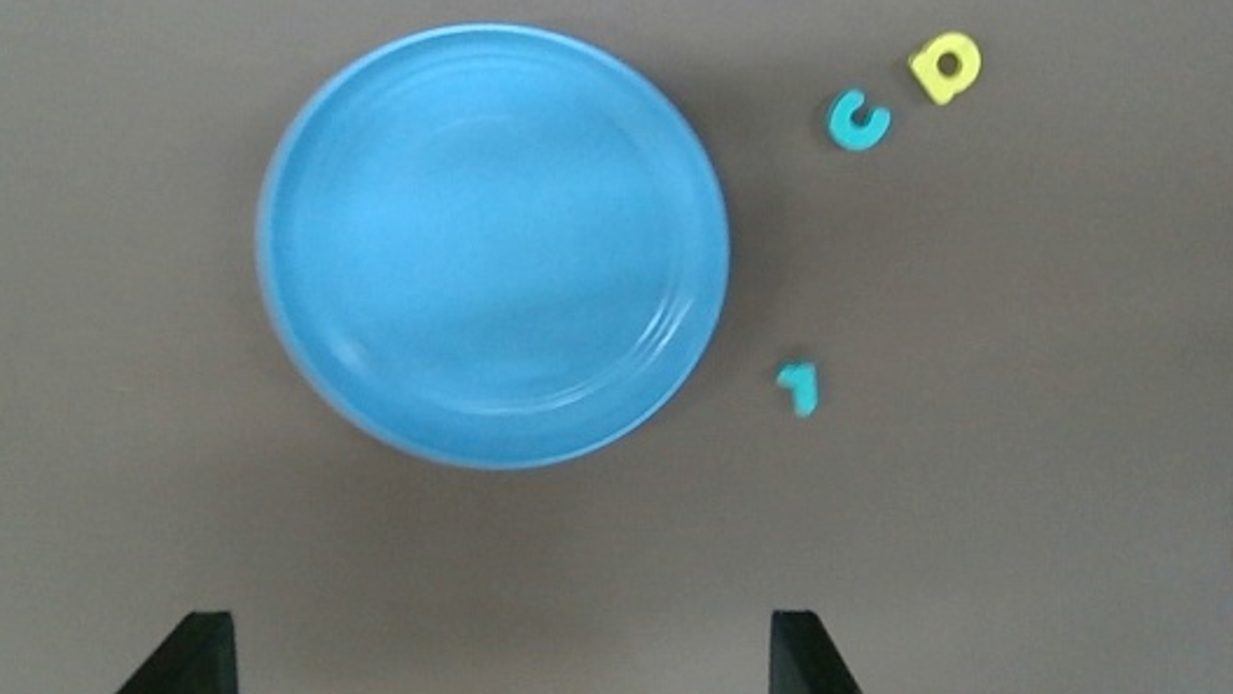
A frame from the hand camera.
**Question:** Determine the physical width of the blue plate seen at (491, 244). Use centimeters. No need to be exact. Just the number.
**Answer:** 20

